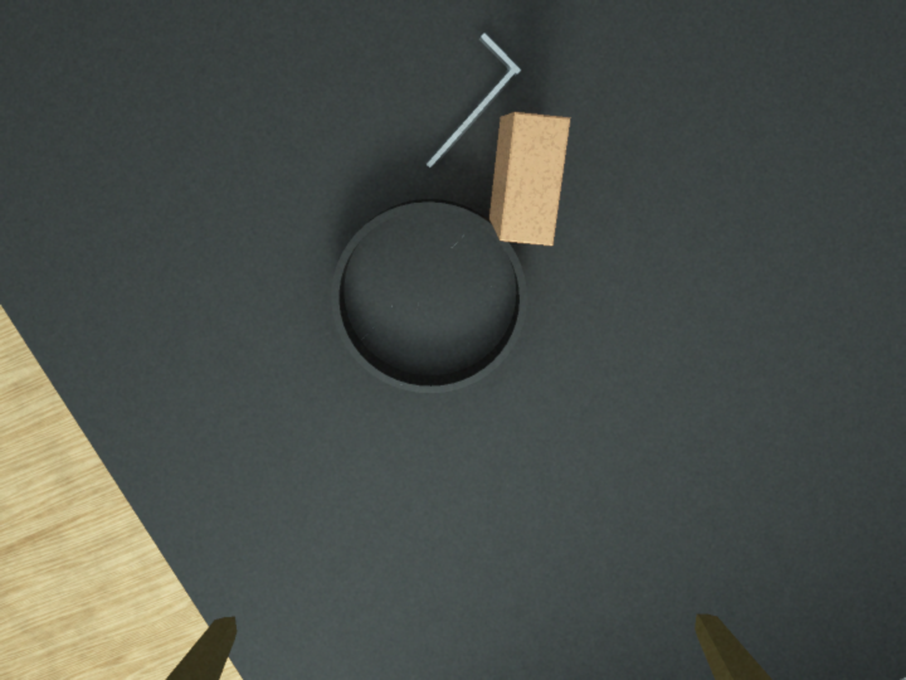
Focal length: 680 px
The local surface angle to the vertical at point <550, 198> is 89 deg.
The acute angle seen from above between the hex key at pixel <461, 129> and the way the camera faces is 44 deg.
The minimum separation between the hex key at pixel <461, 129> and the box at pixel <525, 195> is 9 millimetres.
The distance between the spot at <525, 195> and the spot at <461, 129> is 90 millimetres.
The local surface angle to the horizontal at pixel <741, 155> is 0 deg.
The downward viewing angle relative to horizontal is 73 deg.
